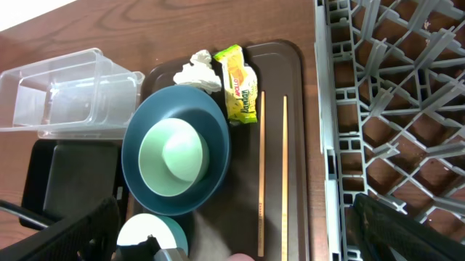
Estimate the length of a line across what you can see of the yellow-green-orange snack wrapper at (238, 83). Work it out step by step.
Actual size ≈ 12.1 cm
Endpoints: (230, 47), (248, 123)
Size in pixels = √((248 − 230)² + (123 − 47)²) = 78 px
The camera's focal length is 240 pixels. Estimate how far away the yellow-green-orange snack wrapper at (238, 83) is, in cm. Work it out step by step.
Depth = focal length × actual size / size in pixels = 240 × 12.1 / 78 = 37.2 cm
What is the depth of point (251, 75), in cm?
36.1
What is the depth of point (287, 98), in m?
0.35
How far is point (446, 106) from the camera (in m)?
0.26
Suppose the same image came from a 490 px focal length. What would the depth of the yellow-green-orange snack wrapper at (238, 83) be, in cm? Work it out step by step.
Depth = focal length × actual size / size in pixels = 490 × 12.1 / 78 = 76.0 cm
